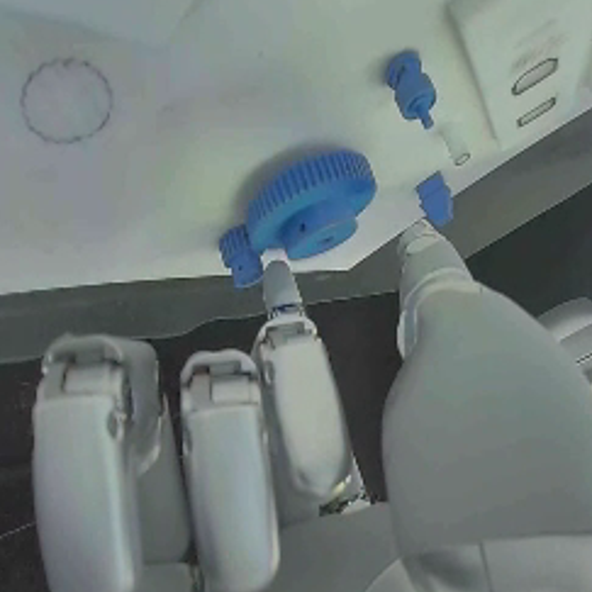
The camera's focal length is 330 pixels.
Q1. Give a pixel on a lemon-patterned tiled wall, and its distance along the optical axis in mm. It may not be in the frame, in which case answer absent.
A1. absent

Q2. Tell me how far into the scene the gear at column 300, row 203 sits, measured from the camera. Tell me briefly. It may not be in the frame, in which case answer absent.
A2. I'd say 130 mm.

